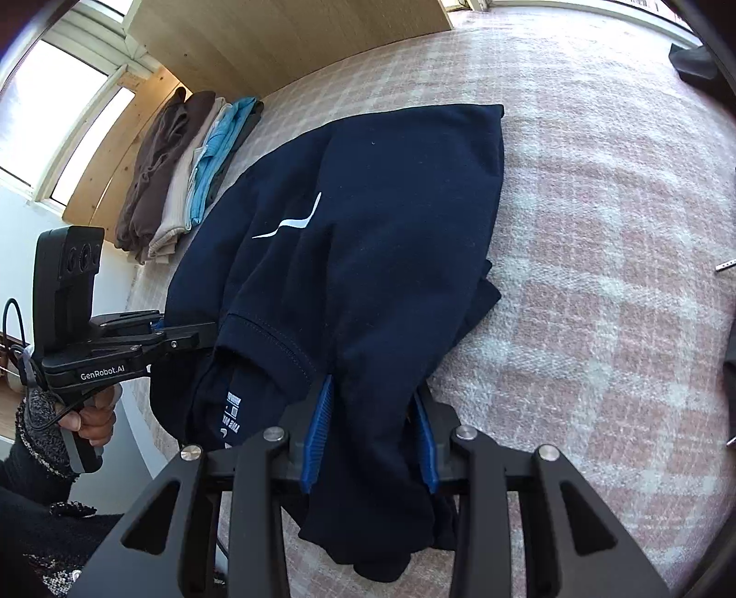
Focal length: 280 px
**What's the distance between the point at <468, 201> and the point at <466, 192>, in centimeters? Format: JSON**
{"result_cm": 0.6}

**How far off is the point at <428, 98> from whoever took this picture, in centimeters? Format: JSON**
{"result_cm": 16.8}

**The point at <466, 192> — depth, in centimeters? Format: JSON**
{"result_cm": 11.6}

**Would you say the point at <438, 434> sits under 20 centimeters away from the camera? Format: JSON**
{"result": true}

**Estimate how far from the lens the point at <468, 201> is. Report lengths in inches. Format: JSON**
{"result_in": 4.5}

